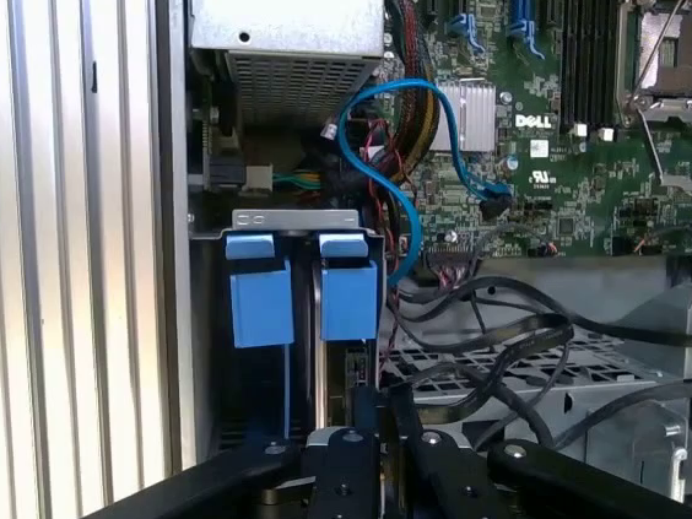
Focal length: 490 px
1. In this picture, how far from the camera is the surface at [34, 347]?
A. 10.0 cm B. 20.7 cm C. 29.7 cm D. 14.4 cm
C.
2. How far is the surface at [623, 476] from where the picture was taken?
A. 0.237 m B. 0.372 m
A.
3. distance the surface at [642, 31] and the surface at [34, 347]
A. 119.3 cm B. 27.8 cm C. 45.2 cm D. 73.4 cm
C.
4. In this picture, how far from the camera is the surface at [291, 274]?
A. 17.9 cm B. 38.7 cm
A.
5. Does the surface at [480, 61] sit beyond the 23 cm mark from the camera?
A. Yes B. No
A.
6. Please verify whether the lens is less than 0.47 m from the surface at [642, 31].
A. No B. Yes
B.
